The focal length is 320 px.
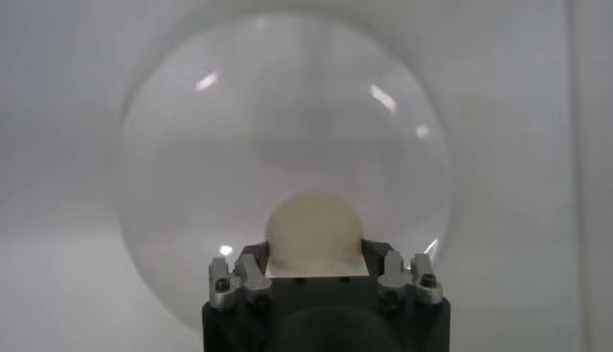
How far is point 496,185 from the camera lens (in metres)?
0.338

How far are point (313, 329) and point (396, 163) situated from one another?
22.9cm

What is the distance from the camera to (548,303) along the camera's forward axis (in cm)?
34.1

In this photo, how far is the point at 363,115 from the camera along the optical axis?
320 mm

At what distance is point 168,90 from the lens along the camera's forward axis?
0.287 metres

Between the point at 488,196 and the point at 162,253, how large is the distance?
336 mm

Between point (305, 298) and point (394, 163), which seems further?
point (394, 163)

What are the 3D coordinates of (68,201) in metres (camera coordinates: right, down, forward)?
(-0.228, 0.019, 0.296)

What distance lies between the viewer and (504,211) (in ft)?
1.108

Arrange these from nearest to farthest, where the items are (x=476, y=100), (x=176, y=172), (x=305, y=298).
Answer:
1. (x=305, y=298)
2. (x=176, y=172)
3. (x=476, y=100)

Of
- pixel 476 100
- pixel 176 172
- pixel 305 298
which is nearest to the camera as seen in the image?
pixel 305 298

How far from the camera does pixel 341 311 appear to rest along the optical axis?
0.134 meters

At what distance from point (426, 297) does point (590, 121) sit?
0.347m

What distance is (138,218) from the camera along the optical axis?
28.5cm

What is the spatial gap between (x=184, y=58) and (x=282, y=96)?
0.311 ft

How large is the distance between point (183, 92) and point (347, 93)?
0.516 ft

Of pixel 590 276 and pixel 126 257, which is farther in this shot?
pixel 590 276

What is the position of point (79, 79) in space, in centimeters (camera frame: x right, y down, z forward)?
(-22.0, -9.8, 29.9)

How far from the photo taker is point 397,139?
32.0cm

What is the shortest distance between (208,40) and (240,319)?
0.823ft

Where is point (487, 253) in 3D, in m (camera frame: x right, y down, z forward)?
(0.190, 0.076, 0.335)

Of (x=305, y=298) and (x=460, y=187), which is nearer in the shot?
(x=305, y=298)

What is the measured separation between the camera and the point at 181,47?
0.283 meters
